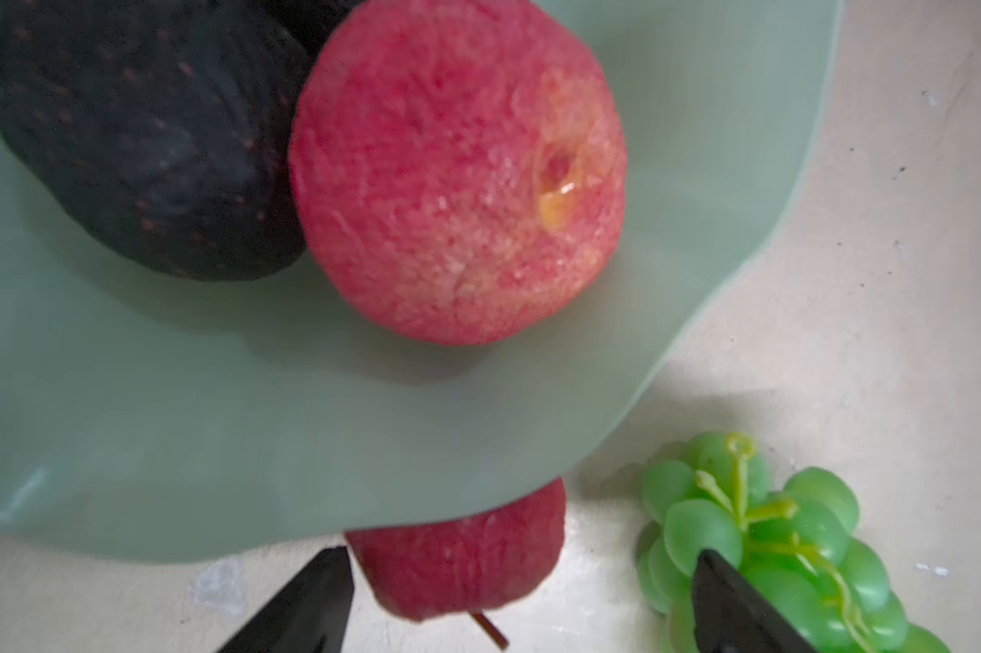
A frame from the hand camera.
Input: If you nudge a selection box from the loose apple to the grapes seen at (790, 558) on this image using arrow keys, do you press right or left?
A) right B) left
Output: A
Input: Suppose a robot labels objects in order along a horizontal pass, and the loose apple gets an earlier label than the grapes seen at (790, 558). Did it start at the left or right?
A) right B) left
Output: B
